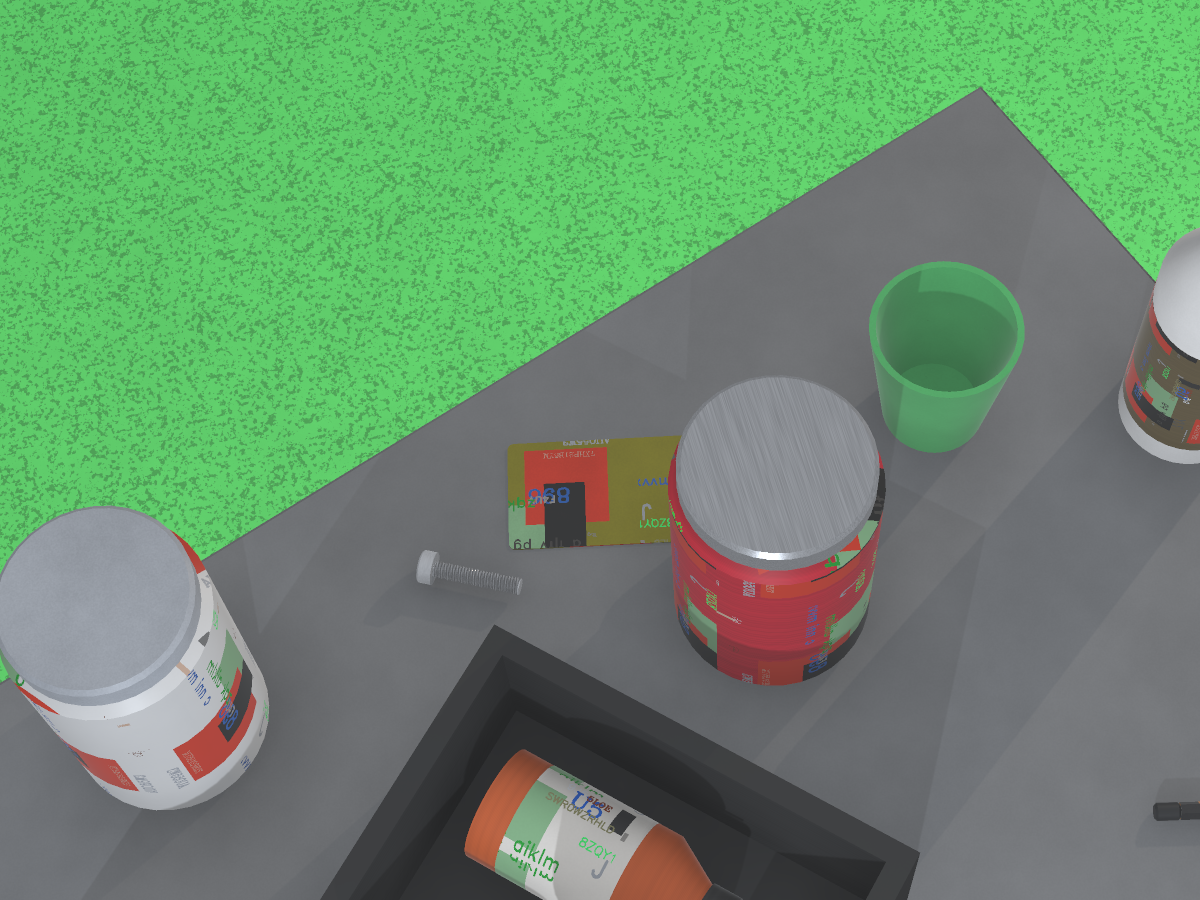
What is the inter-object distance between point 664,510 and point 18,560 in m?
0.305

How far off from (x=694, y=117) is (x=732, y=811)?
1291mm

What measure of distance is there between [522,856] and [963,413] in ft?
0.908

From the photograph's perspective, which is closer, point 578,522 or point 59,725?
point 59,725

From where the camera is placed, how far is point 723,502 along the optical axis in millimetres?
922

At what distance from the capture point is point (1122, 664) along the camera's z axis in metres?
1.038

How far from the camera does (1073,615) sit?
3.442 feet

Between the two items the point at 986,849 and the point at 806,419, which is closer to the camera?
the point at 806,419

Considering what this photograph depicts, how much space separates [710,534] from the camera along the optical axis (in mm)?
918

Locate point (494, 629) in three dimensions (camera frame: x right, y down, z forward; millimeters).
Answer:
(-44, 76, 980)

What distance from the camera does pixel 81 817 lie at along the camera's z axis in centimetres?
103.2

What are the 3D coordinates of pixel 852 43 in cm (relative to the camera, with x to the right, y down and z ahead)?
(24.1, -38.8, 221.9)

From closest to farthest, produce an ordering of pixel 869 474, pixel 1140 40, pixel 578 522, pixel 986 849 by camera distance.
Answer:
pixel 869 474 → pixel 986 849 → pixel 578 522 → pixel 1140 40

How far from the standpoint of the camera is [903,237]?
1136 millimetres

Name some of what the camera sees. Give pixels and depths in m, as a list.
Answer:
- card (589,492): 1.086 m
- jar (774,528): 0.916 m

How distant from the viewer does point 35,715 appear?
105.4 cm

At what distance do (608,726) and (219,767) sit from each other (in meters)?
0.171

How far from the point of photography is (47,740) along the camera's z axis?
41.27 inches
